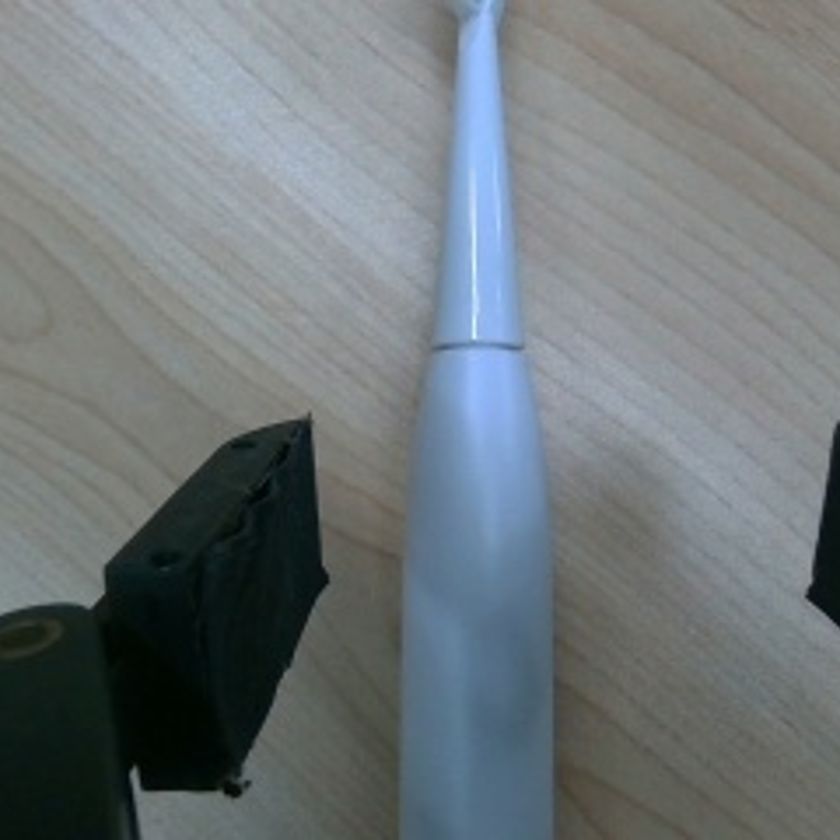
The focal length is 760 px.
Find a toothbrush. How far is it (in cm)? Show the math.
Position in the image: (474, 614)
Opposite edges: (421, 420), (537, 420)
Apparent span = 537 - 421 = 116 px
True span: about 1.9 cm
Distance from the camera = focal length * true span / apparent span = 760 * 1.9 / 116 = 12.4 cm
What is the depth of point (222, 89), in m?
0.14
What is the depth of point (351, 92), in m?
0.14
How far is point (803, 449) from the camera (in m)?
0.15
